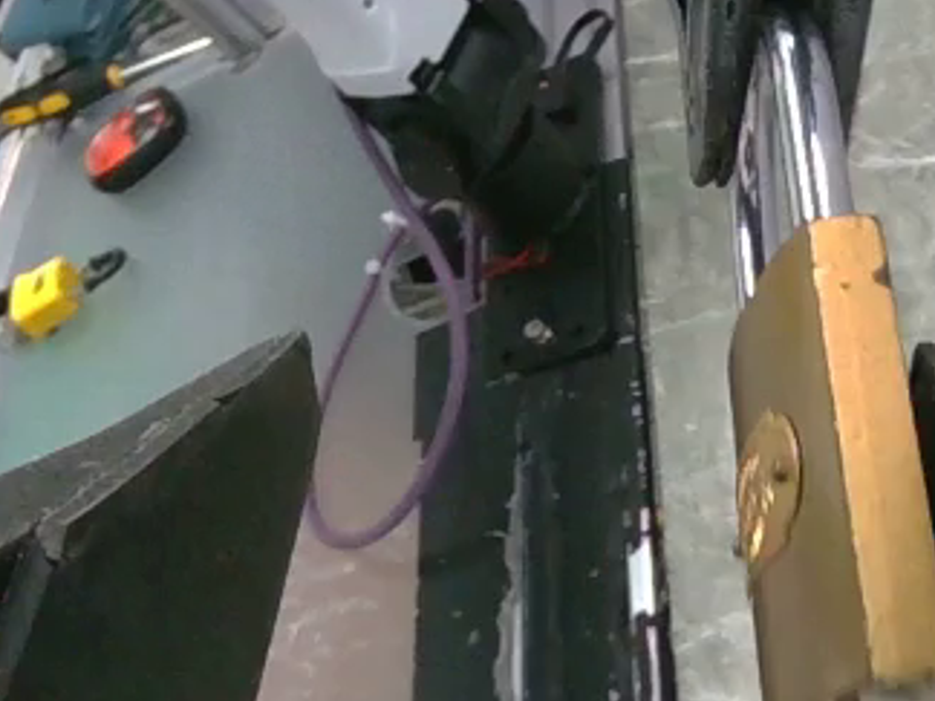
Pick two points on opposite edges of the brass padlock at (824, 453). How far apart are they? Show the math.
Actual size ≈ 5.0 cm
Opposite edges: (793, 234), (860, 700)
Apparent size = √((860 - 793)² + (700 - 234)²) = 471 px
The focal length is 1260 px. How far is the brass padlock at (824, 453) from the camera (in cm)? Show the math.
Distance from the camera = focal length × actual size / apparent size = 1260 × 5.0 / 471 = 13.4 cm
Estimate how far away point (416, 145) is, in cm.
57.0
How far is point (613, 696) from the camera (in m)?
0.504
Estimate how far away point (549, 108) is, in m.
0.702
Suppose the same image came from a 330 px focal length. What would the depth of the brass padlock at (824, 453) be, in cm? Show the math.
Distance from the camera = focal length × actual size / apparent size = 330 × 5.0 / 471 = 3.5 cm
